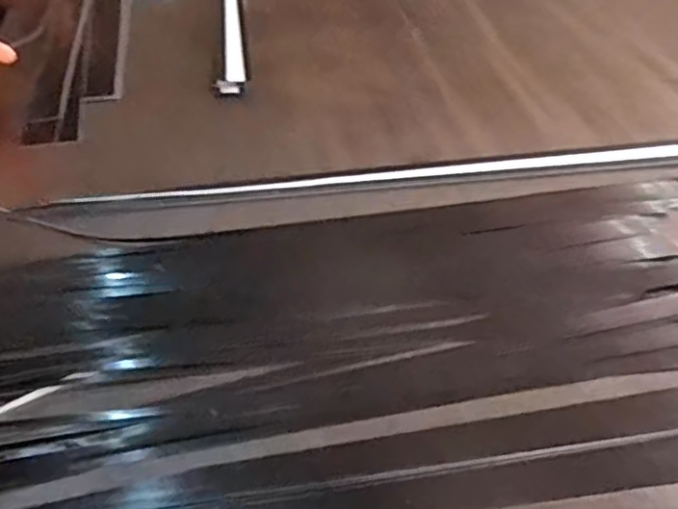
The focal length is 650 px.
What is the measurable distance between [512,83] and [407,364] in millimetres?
407

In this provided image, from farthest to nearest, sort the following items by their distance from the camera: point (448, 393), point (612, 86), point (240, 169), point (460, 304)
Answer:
1. point (612, 86)
2. point (240, 169)
3. point (460, 304)
4. point (448, 393)

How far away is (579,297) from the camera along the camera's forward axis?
48.4 cm

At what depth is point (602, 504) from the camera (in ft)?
1.215

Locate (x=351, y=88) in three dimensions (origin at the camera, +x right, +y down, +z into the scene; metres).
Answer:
(0.012, -0.174, 0.678)

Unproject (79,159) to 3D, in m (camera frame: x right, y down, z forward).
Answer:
(-0.243, -0.089, 0.595)

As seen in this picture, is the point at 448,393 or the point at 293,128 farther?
the point at 293,128

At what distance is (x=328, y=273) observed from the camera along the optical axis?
1.618ft

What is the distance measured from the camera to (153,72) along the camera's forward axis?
0.700 meters

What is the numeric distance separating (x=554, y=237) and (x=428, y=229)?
0.324ft

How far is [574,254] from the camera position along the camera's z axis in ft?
1.679

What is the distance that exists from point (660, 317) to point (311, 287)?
249 millimetres

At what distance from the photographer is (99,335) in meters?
0.437

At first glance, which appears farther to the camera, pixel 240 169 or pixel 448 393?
pixel 240 169

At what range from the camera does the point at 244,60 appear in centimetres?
70.6

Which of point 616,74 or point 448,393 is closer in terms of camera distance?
point 448,393

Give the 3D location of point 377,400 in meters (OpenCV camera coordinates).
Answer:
(0.024, 0.093, 0.417)

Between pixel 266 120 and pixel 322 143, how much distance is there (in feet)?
0.212

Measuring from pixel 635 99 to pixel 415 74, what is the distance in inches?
8.84

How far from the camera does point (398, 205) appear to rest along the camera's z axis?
1.774 ft

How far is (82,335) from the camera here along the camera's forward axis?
437mm

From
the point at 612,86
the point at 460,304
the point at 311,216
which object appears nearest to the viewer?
the point at 460,304

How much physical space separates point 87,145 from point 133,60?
16.5 centimetres
